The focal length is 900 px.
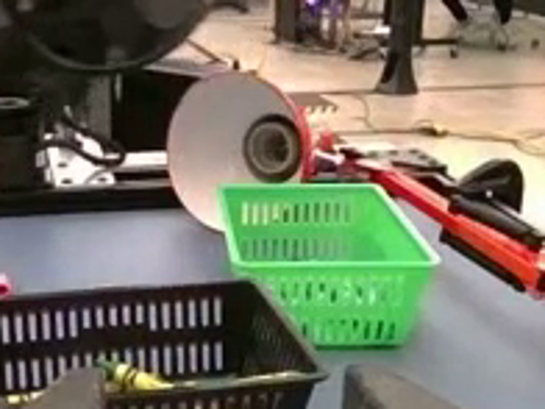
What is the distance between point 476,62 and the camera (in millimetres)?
5048

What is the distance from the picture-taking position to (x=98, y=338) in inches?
17.63

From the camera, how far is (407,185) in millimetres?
696

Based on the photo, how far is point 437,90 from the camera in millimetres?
4687

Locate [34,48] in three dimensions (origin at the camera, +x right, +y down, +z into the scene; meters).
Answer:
(-0.140, -0.091, 0.520)

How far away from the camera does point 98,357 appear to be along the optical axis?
1.483 feet

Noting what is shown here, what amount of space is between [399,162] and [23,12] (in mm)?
362

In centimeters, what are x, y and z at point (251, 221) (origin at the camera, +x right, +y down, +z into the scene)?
(-1.7, 1.2, 63.7)

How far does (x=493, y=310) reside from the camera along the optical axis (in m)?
0.59

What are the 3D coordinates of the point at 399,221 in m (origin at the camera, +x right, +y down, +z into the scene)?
(0.075, 0.011, 0.576)

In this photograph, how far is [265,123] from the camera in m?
0.75

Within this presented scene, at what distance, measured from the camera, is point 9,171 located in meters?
0.74

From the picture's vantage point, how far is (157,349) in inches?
18.14
